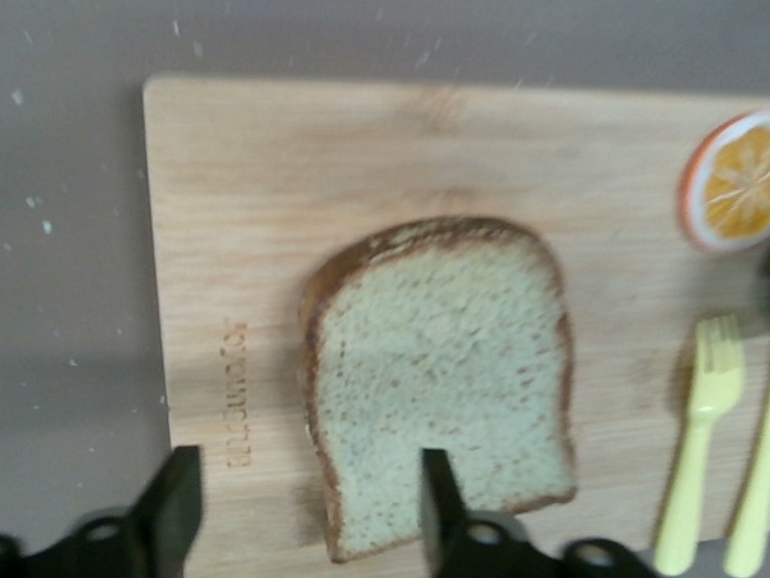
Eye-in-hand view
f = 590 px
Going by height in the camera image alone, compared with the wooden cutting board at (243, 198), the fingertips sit lower.
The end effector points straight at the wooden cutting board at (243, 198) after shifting 27 mm to the left and 77 mm up.
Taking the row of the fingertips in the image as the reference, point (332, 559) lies below it.
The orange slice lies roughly 208 mm from the fingertips.
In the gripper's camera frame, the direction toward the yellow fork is down.
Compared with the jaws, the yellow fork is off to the right.
